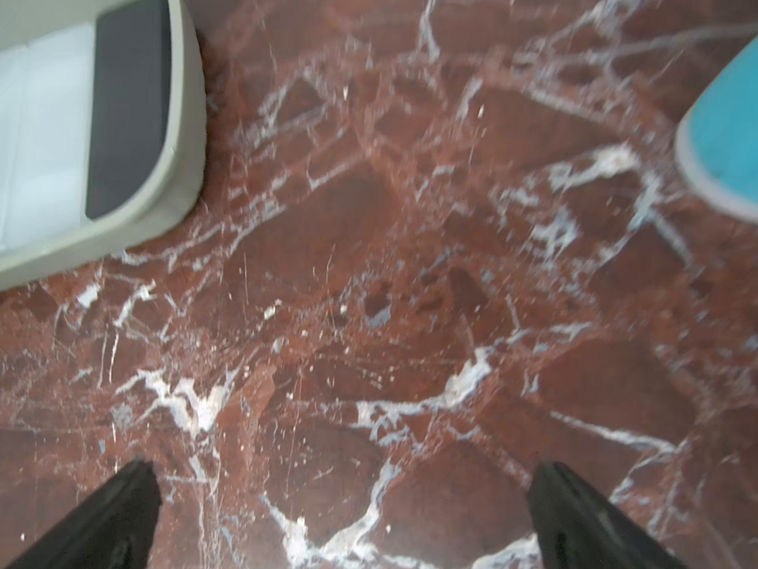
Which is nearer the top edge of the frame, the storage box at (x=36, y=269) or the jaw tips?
the storage box at (x=36, y=269)
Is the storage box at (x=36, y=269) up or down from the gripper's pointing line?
down
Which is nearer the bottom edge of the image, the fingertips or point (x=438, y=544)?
point (x=438, y=544)
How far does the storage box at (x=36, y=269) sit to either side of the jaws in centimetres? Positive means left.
22.7
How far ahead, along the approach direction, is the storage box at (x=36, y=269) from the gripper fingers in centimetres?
18.8
